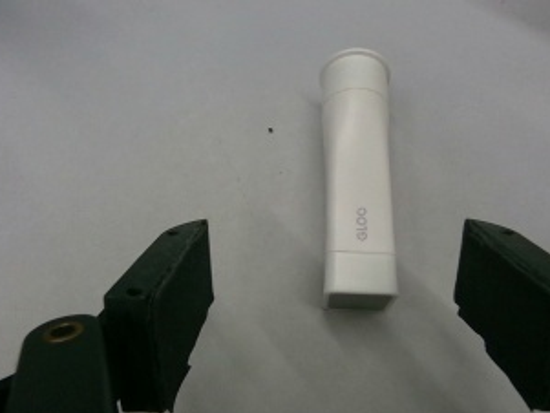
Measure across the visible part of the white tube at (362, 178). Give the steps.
Actual span ≈ 1.9 cm
Edge pixels: (326, 179), (389, 178)
Span in the image = √((389 - 326)² + (179 - 178)²) = 63 px
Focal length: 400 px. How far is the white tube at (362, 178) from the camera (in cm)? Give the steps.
Depth = focal length × actual span / span in the image = 400 × 1.9 / 63 = 12.1 cm
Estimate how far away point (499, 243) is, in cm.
8.0
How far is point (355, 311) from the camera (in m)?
0.121
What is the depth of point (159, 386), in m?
0.065
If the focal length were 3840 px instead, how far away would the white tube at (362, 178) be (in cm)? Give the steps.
Depth = focal length × actual span / span in the image = 3840 × 1.9 / 63 = 115.8 cm
